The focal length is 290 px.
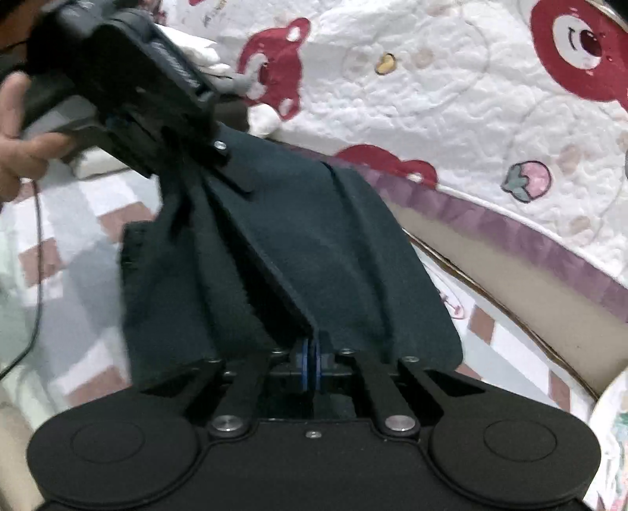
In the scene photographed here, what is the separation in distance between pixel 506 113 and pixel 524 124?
0.030 meters

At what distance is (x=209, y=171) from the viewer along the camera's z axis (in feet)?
0.496

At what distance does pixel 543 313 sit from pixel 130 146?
1.808 ft

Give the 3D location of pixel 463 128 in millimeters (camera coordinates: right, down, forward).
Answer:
(218, -208, 338)

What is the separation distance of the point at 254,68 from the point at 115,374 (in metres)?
0.621

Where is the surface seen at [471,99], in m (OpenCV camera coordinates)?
(0.227, -0.246, 0.312)

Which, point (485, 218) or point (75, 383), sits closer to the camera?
point (75, 383)

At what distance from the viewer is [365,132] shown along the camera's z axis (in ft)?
1.415

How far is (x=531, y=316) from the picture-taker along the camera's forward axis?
0.371m

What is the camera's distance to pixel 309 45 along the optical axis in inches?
16.41

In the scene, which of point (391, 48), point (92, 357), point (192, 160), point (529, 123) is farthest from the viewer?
point (391, 48)

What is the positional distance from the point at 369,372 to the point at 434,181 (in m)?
0.400

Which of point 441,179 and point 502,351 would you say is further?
point 441,179

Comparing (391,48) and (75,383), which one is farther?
(391,48)

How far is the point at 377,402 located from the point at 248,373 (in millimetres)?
39

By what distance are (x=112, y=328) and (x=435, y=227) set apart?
1.483ft

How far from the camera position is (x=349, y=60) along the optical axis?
39.5 cm

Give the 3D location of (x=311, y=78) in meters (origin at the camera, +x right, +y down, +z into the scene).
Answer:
(-0.001, -0.361, 0.454)

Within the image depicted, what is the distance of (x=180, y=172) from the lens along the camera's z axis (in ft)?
0.498

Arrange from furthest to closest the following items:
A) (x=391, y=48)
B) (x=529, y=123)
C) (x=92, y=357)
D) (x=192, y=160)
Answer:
(x=391, y=48) → (x=529, y=123) → (x=92, y=357) → (x=192, y=160)

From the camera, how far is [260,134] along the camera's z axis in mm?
501

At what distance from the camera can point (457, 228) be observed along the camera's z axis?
1.322ft

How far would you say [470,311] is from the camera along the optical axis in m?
0.366
